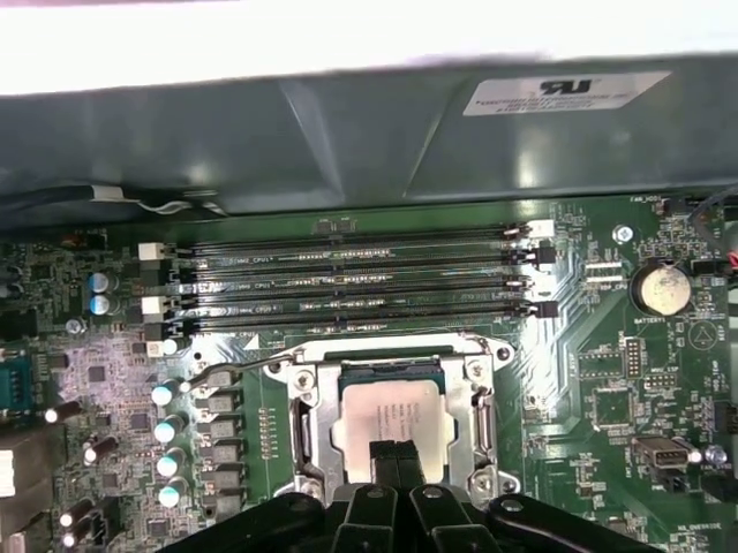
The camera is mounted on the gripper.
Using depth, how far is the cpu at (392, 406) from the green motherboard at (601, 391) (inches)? 3 inches
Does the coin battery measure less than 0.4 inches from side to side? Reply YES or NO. NO
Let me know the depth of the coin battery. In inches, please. 7 inches
